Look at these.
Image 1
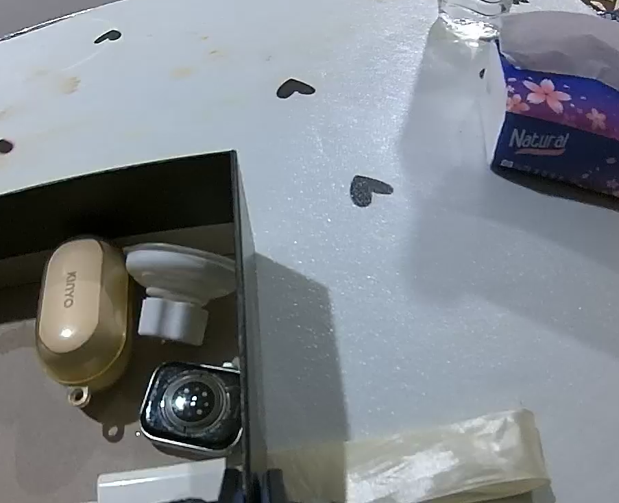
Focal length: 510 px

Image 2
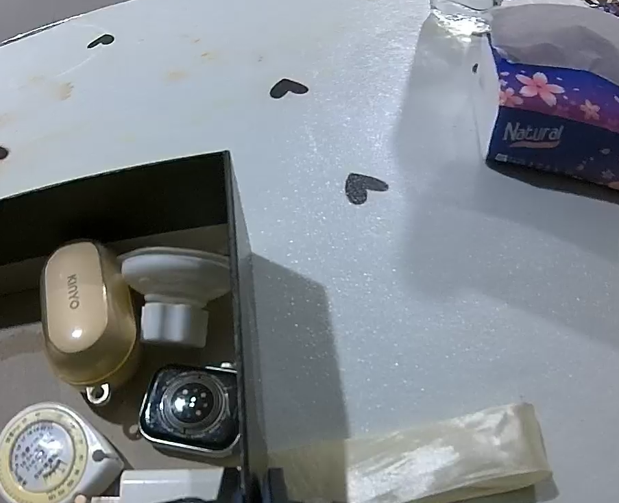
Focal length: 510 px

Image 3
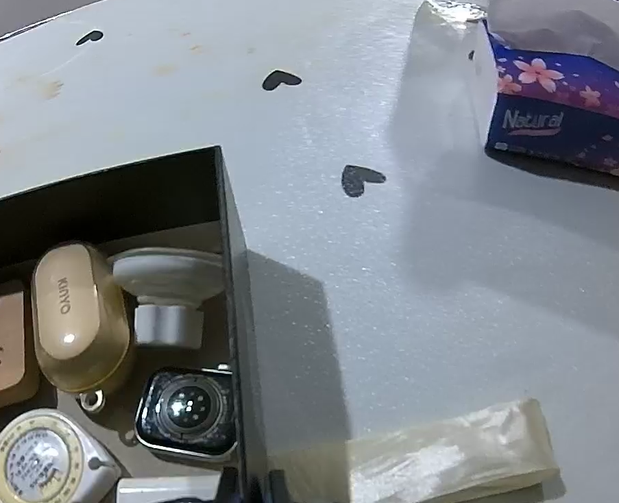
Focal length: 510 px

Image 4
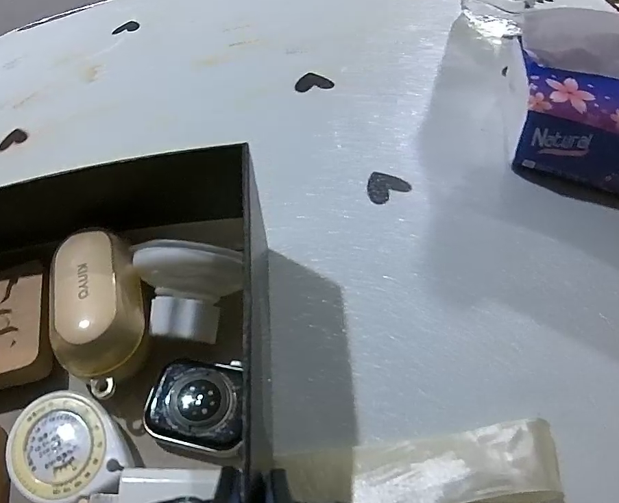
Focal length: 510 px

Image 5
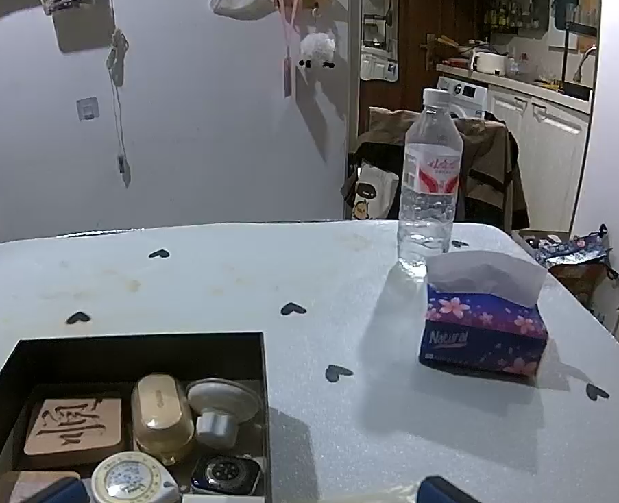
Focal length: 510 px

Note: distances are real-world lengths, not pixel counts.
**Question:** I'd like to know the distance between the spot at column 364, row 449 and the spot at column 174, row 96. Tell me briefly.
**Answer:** 42.8 in or so.

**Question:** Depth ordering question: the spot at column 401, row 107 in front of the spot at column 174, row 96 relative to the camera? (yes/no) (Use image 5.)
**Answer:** no

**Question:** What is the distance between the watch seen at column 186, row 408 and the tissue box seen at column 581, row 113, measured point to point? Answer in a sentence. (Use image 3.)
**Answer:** I'd say 9.9 in.

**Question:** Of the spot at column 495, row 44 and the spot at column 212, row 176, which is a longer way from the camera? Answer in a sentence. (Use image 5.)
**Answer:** That's the spot at column 495, row 44.

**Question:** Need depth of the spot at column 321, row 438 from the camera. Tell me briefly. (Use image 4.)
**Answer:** 7.7 in from the camera.

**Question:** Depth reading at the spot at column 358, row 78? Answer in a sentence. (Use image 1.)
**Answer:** The camera is 14.4 in from the spot at column 358, row 78.

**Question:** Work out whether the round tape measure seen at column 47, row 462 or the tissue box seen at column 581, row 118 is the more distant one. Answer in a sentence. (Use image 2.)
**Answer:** That would be the tissue box.

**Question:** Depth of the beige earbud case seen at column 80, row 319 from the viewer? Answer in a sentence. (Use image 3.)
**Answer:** It's about 7.5 in away.

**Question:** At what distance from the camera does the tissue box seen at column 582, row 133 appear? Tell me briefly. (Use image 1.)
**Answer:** Roughly 10.1 in.

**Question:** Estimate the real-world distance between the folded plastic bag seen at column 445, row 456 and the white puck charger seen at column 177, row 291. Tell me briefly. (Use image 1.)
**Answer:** Straight line: 5.0 in.

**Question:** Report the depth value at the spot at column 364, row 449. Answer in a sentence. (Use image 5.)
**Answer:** The camera is 14.0 in from the spot at column 364, row 449.

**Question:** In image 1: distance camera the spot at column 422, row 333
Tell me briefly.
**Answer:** 9.1 in or so.

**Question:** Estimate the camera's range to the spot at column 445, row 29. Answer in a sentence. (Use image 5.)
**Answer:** The depth is 126.4 in.

